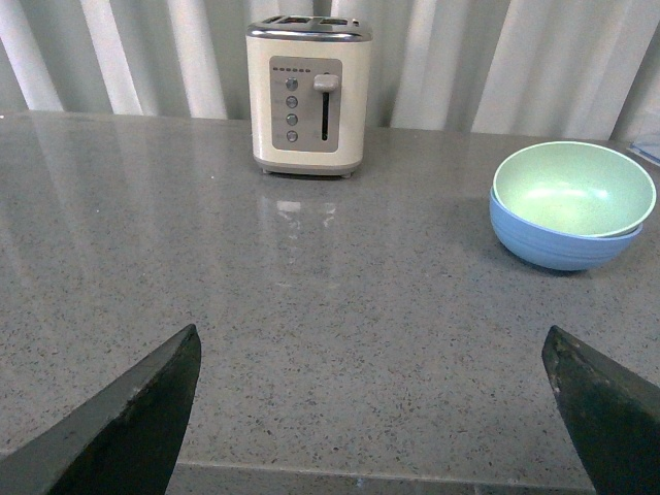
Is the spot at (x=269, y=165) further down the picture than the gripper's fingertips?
No.
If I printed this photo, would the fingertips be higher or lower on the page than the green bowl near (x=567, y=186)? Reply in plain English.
The fingertips are lower in the photo.
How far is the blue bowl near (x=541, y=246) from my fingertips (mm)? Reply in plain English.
Around 305 mm, I'd say.
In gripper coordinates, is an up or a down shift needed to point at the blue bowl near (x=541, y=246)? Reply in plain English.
To aim directly at the blue bowl near (x=541, y=246), the end effector must shift, in its own frame, down.
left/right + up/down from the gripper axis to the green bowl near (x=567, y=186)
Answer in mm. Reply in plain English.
The in-plane displacement from the gripper axis to the green bowl near (x=567, y=186) amounts to 241 mm right and 83 mm down.
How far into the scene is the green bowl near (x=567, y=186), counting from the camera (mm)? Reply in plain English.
The green bowl near (x=567, y=186) sits about 428 mm away.
